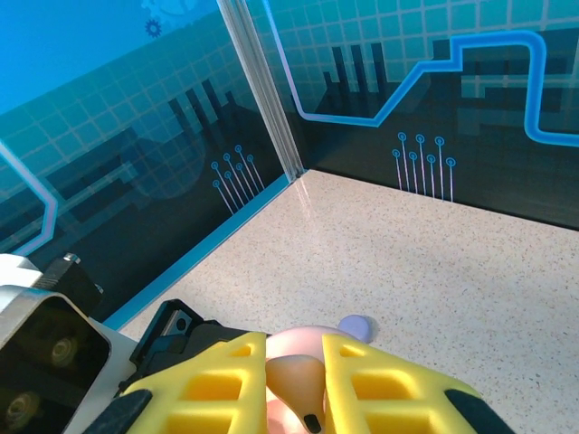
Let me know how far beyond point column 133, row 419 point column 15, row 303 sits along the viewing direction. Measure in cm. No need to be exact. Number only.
5
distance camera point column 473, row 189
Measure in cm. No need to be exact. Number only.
62
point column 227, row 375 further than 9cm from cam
No
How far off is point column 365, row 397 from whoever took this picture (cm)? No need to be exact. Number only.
7
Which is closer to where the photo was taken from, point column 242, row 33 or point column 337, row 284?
point column 337, row 284
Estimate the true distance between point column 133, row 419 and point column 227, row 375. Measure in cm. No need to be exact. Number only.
2
